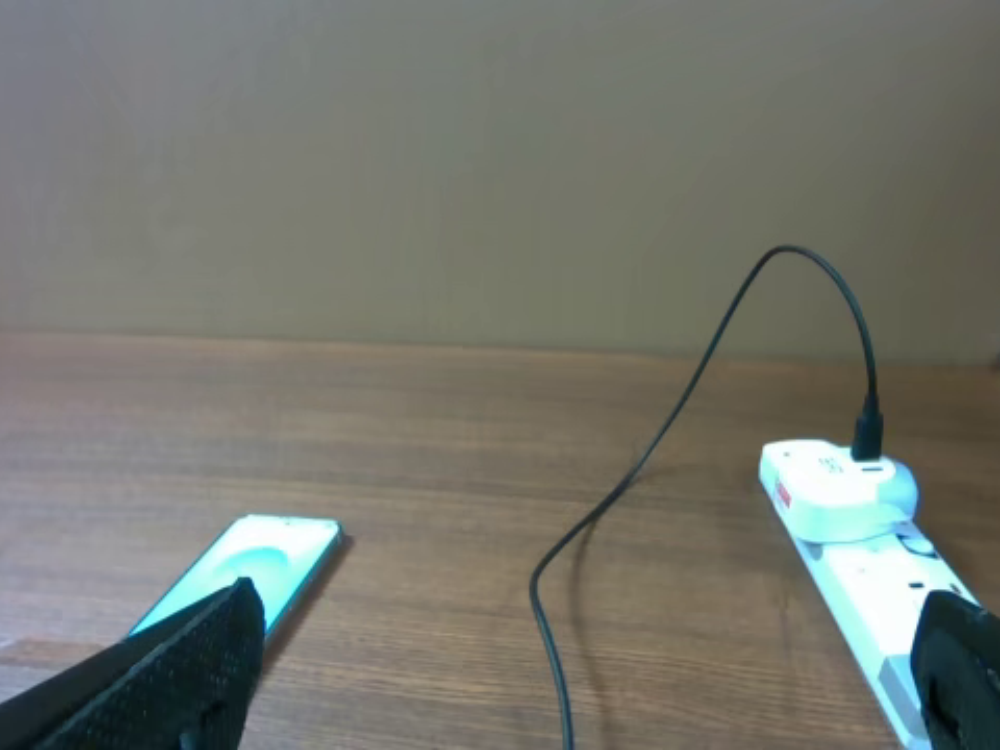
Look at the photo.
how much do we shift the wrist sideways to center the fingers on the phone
Left: 17.6 centimetres
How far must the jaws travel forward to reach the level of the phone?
22.5 centimetres
